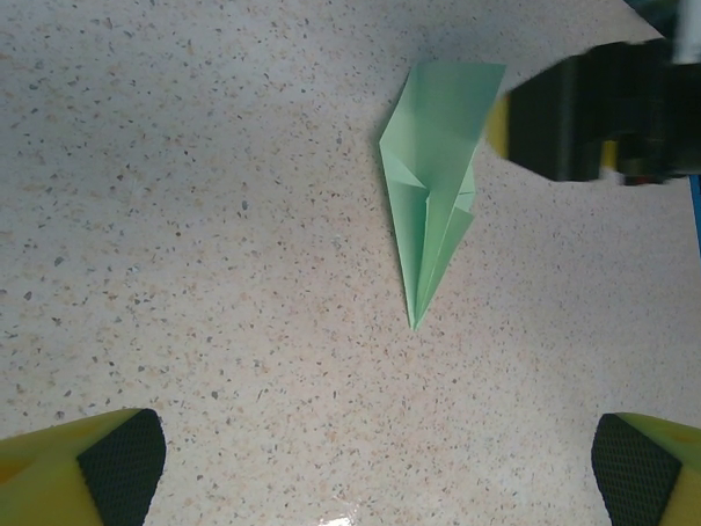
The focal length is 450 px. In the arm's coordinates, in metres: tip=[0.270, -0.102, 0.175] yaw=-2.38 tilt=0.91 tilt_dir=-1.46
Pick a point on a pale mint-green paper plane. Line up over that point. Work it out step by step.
Pale mint-green paper plane: pixel (431, 134)
Where the gripper would land: (173, 391)
Error right in the picture ≈ 0.163 m
Error up in the picture ≈ 0.184 m
Picture right, in the arm's axes = (cos(yaw), sin(yaw)) = (cos(-2.38), sin(-2.38)) = (-0.724, -0.690)
Picture up, in the arm's axes = (-sin(yaw), cos(yaw)) = (0.690, -0.724)
Move = error right · picture right + error up · picture up = 0.163 · (-0.724, -0.690) + 0.184 · (0.690, -0.724) = (0.009, -0.246) m
Goal = tip + move = (0.270, -0.102) + (0.009, -0.246) = (0.279, -0.348) m
Length of the move = √(0.009² + (-0.246)²) = 0.246 m
Lined up already (within 0.02 m)? 0.246 ≥ 0.02, so no
